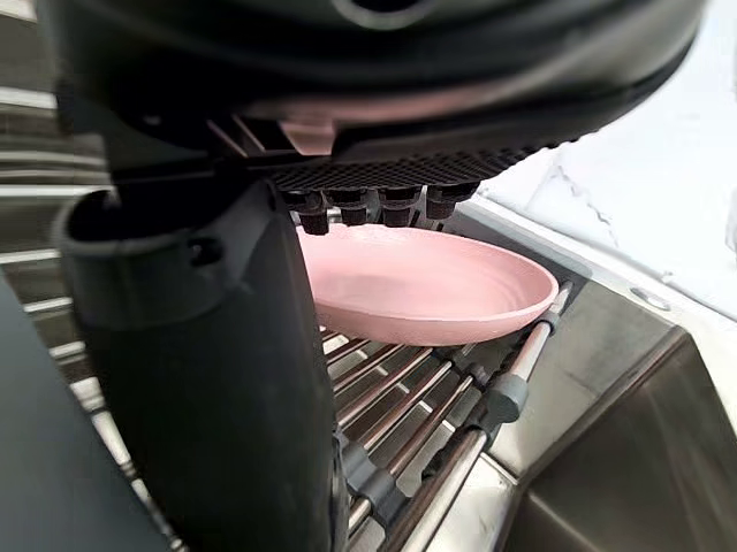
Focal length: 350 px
the spot at pixel (364, 148) depth estimate	2.2 inches
estimated 3D distance, the spot at pixel (647, 147) to the spot at pixel (721, 81)	3.1 inches
the spot at pixel (721, 81) camera distance	12.4 inches
real distance the spot at pixel (314, 443) to the spot at pixel (669, 288)	17.6 inches
the spot at pixel (364, 148)–the spot at pixel (308, 528) distance	2.9 inches
the spot at pixel (397, 220) vs the spot at pixel (314, 443) farther	the spot at pixel (397, 220)
